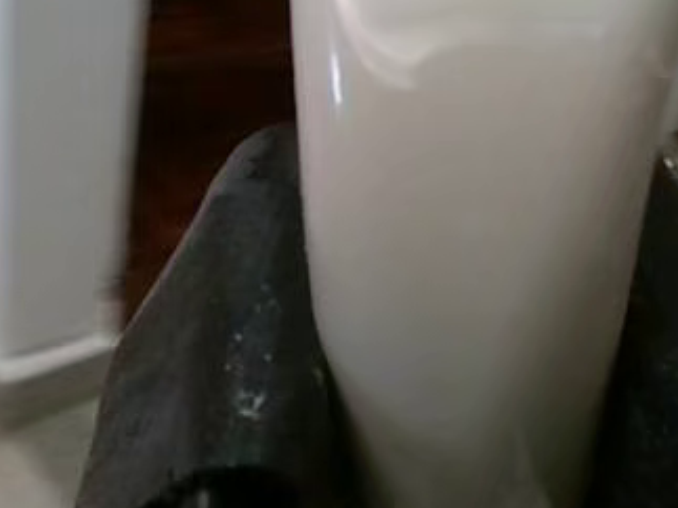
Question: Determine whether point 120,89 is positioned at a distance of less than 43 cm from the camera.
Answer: No.

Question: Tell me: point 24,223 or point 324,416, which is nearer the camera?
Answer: Point 324,416.

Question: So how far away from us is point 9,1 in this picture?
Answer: 76.3 cm.

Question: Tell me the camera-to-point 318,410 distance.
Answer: 5.7 cm.

